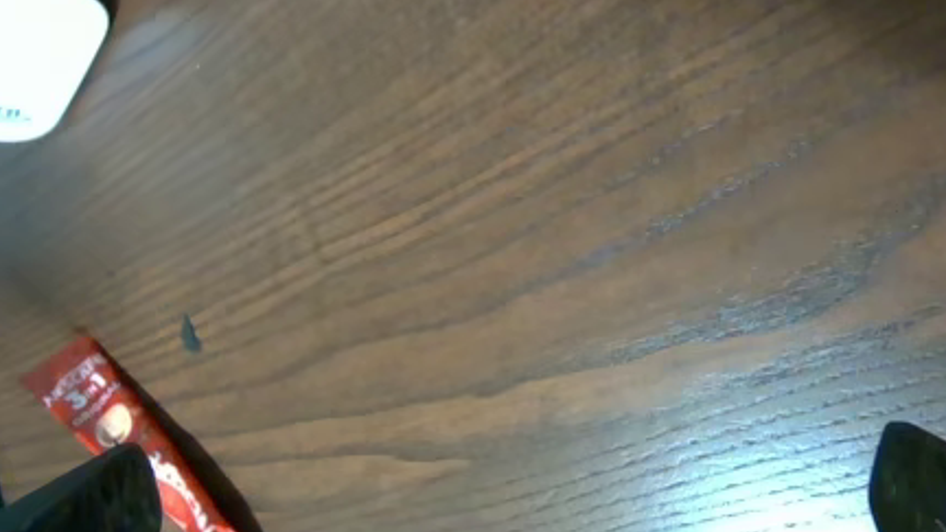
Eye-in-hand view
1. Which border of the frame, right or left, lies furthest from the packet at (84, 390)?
right
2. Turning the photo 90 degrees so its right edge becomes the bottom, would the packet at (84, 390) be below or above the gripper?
above
